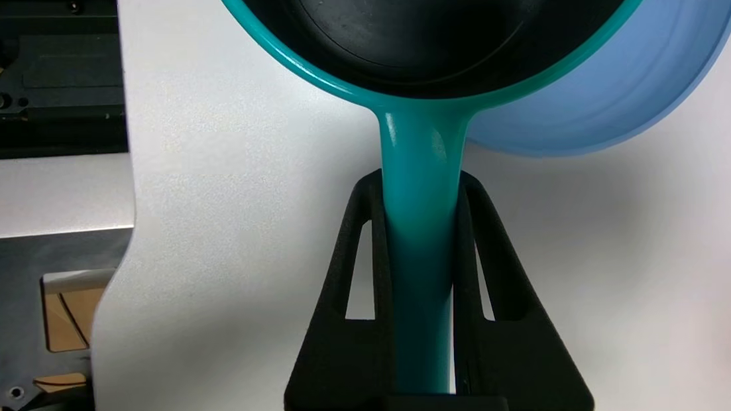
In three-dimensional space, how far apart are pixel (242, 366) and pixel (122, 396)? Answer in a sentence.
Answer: Measured point to point, pixel (242, 366) and pixel (122, 396) are 0.055 meters apart.
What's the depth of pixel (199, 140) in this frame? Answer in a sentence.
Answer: The scene depth at pixel (199, 140) is 0.201 meters.
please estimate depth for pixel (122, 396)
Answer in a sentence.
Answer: Along the camera's viewing axis, pixel (122, 396) is 0.199 meters out.
